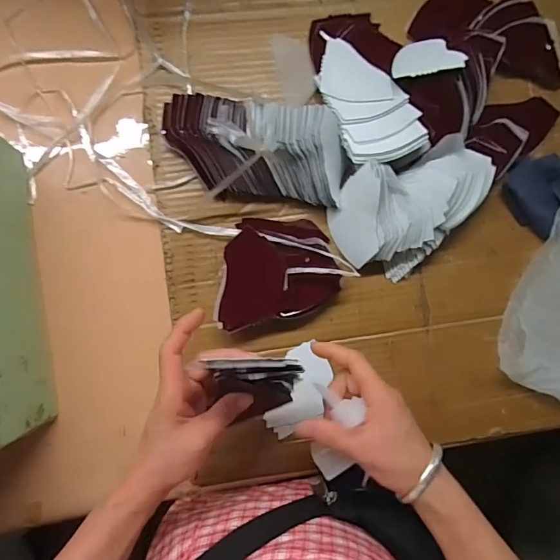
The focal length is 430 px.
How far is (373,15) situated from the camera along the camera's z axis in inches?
20.04

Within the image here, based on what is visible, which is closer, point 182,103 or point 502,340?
point 182,103

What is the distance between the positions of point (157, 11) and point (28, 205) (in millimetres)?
265

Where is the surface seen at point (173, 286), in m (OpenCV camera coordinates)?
(-0.119, 0.007, 0.474)

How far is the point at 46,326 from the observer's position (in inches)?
18.22

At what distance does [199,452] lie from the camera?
1.126 feet

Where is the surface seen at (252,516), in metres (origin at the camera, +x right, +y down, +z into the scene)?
(-0.025, 0.213, 0.383)

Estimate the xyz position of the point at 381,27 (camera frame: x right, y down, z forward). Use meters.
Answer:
(0.121, -0.301, 0.507)

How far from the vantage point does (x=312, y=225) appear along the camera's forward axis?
18.93 inches

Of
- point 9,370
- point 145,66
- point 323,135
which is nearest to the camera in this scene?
point 9,370

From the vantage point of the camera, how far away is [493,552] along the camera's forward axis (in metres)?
0.319

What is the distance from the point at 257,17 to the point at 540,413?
1.870ft

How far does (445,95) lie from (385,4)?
6.06 inches

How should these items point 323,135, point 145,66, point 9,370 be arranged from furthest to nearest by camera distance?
point 145,66 > point 323,135 > point 9,370

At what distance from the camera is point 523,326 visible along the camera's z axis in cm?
49.3

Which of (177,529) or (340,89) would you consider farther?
(340,89)

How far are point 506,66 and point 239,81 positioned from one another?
0.328m

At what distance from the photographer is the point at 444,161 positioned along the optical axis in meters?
0.464

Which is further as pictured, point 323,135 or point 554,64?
point 554,64

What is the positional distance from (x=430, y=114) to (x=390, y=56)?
9.0 cm

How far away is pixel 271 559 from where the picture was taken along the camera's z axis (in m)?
0.332

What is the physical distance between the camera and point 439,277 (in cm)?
50.0

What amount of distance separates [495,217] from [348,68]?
0.245 meters
